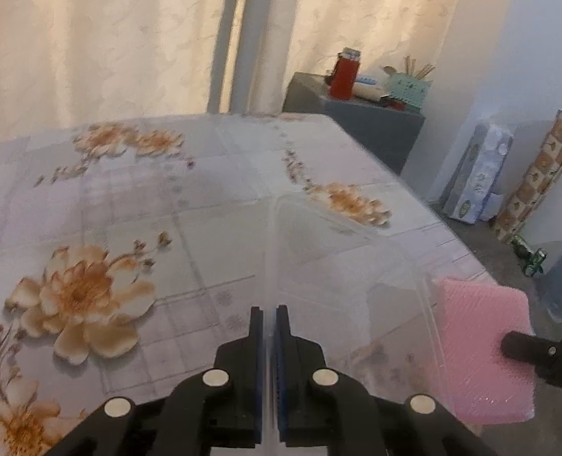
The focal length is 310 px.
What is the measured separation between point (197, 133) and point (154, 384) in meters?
0.353

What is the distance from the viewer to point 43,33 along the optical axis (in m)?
0.570

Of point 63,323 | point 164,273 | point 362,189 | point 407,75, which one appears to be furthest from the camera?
point 407,75

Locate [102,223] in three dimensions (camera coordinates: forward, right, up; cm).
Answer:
(26.8, -17.4, 0.6)

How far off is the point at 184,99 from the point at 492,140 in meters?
1.286

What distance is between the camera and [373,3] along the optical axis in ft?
3.280

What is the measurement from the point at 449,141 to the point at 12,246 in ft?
4.865

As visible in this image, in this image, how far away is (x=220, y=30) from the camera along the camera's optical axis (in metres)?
0.831

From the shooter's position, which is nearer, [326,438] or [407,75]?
[326,438]

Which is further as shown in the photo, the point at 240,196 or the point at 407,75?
the point at 407,75

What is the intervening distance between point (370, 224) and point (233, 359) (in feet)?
1.014

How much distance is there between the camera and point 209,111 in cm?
101.9

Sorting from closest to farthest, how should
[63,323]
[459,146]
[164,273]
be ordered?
[63,323], [164,273], [459,146]

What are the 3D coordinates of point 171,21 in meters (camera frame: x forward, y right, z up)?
(0.756, -0.324, 0.642)

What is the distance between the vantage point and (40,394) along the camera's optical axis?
0.459 feet

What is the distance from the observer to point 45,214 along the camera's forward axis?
25.6 cm

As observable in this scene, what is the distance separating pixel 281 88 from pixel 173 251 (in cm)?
94.9

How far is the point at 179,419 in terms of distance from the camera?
5.7cm

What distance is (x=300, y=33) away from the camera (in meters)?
0.960

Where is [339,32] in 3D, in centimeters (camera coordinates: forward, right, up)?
(107.0, 24.8, 79.7)

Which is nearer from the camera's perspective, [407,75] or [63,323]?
[63,323]

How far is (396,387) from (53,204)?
375mm

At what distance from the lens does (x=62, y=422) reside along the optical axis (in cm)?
13.2
